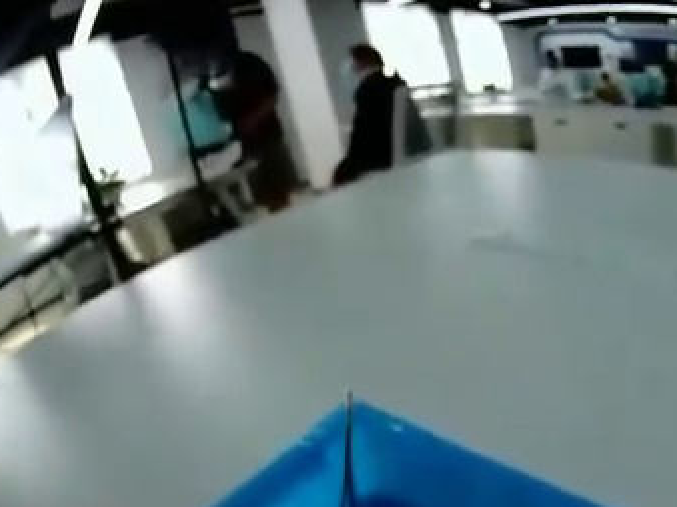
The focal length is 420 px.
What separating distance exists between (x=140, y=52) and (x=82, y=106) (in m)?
0.749

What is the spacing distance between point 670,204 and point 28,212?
4134 millimetres

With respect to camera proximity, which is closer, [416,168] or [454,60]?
[416,168]

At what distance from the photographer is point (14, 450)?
270 millimetres

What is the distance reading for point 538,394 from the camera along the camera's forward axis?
22.1 cm

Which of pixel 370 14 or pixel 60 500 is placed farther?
pixel 370 14

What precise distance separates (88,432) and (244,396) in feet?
0.465

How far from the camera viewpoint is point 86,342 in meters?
0.457

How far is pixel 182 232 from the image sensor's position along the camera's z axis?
2492 mm

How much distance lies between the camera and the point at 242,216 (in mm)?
2340

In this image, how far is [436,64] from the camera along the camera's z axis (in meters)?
4.794

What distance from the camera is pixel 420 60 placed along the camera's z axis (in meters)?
4.664

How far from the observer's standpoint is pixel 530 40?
5.011 meters

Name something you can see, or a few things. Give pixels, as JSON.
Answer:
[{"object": "tweezers", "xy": [348, 472]}]

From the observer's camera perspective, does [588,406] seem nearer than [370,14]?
Yes

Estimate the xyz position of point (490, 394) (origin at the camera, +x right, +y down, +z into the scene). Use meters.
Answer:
(0.091, 0.081, 0.231)

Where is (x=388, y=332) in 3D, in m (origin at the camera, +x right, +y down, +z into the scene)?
(0.039, 0.061, 0.324)

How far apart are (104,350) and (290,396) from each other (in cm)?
27.5
